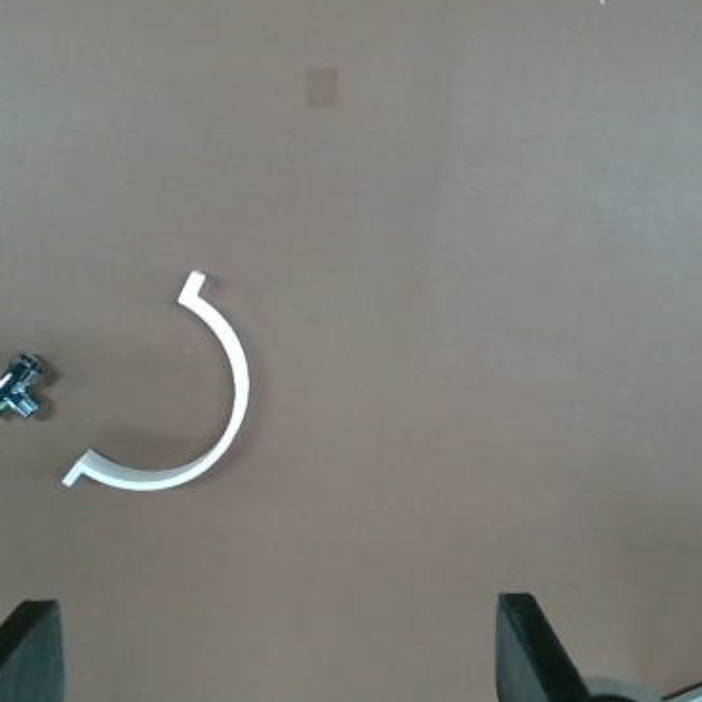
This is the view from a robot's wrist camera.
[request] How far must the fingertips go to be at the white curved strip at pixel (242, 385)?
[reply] Approximately 41.0cm.
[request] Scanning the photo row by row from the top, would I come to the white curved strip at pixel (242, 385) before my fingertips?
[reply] Yes.
